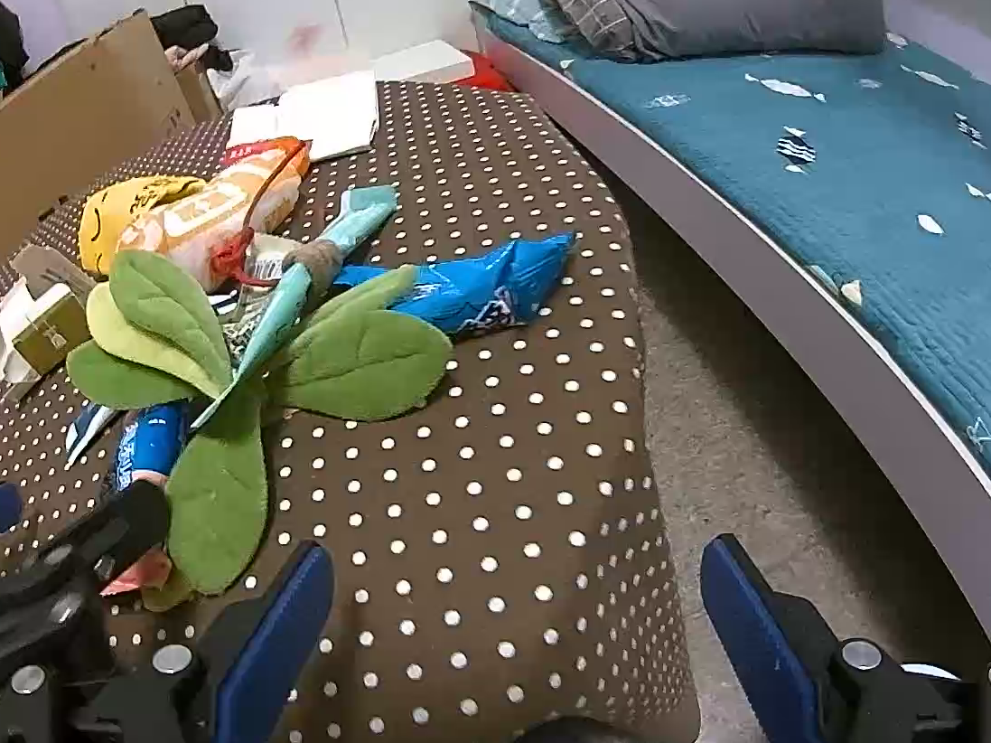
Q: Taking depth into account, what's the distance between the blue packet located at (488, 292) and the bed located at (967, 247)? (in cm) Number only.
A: 76
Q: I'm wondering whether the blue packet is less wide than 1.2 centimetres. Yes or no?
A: No
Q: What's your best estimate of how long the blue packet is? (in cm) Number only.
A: 6
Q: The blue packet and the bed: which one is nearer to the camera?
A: blue packet
